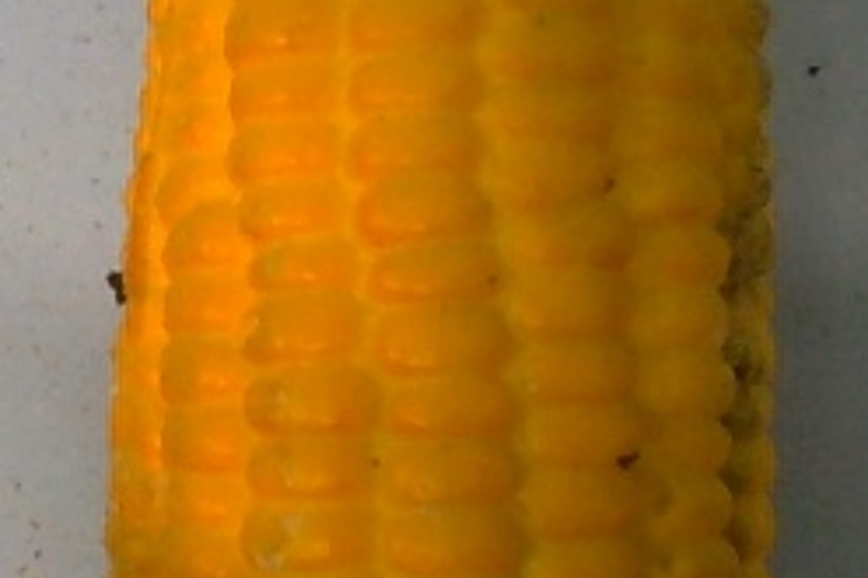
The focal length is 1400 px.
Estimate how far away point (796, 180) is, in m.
0.118
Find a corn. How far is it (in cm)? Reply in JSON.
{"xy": [439, 418], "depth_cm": 7.7}
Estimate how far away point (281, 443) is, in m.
0.079
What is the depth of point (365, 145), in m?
0.077
